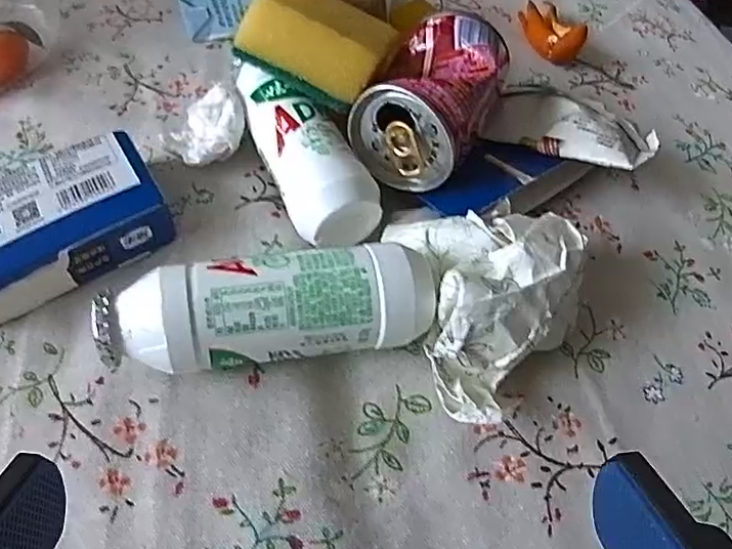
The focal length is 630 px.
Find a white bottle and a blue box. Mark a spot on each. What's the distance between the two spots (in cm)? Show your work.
White bottle: pixel (334, 200), depth ≈ 23.8 cm
Blue box: pixel (49, 222), depth ≈ 22.9 cm
Offset in the image plane ≈ 11.3 cm
Depth offset = 23.8 - 22.9 = 0.9 cm
Distance = sqrt(offset in the image plane^2 + depth offset^2) = sqrt(11.3^2 + 0.9^2) = 11.3 cm
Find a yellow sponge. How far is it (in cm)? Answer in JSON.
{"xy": [311, 38], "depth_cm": 25.0}
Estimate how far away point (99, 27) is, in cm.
37.2
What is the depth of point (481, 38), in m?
0.263
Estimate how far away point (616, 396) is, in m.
0.222
